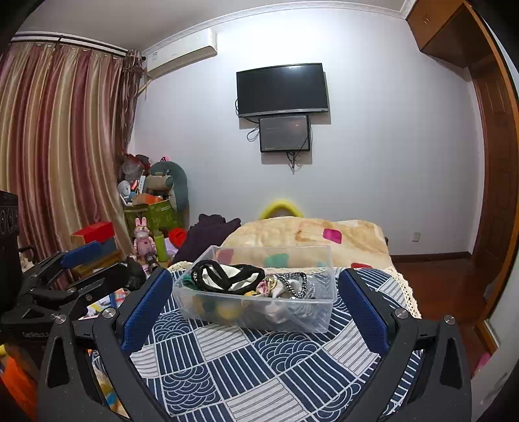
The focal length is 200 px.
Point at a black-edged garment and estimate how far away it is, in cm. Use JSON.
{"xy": [225, 279], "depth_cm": 29.4}
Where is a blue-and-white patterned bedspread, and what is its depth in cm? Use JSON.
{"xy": [259, 367], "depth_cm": 21.1}
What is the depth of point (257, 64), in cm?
140.5
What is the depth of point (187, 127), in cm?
174.5
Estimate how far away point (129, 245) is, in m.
1.655
